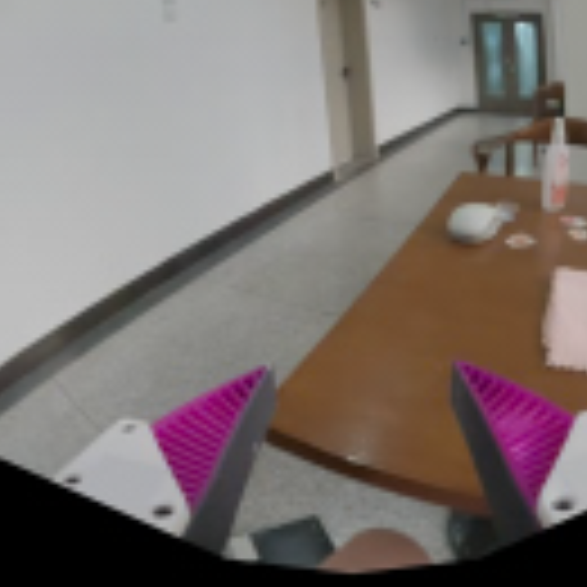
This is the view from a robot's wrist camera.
Seen from the camera, which is farther off, the brown wooden table at (413, 368) or the grey corridor floor at (164, 291)? The grey corridor floor.
Determine the additional camera distance of the point at (47, 286) over the bottle at (557, 160). I need it in cm. Roughly is fine. 107 cm.
depth from camera for the point at (440, 6)
I need it in cm. Roughly is fine. 474 cm.
